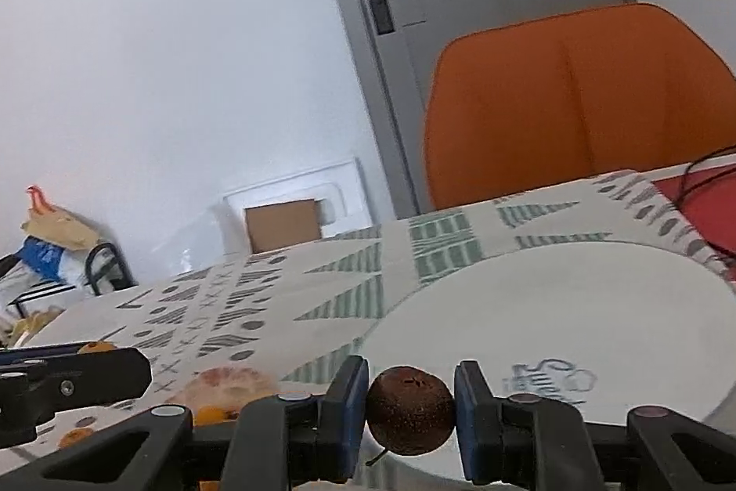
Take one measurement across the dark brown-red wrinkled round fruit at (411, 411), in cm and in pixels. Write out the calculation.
Physical span ≈ 1.9 cm
Opposite edges: (411, 366), (411, 456)
Apparent span = 456 − 366 = 90 px
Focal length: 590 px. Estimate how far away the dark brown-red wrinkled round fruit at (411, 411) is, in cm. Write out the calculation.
Depth = focal length × physical span ÷ apparent span = 590 × 1.9 ÷ 90 = 12.5 cm
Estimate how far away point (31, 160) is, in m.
1.79
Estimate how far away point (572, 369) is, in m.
0.31
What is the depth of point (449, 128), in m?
0.77
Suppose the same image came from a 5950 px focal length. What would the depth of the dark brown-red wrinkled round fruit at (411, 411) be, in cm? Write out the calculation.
Depth = focal length × physical span ÷ apparent span = 5950 × 1.9 ÷ 90 = 125.6 cm
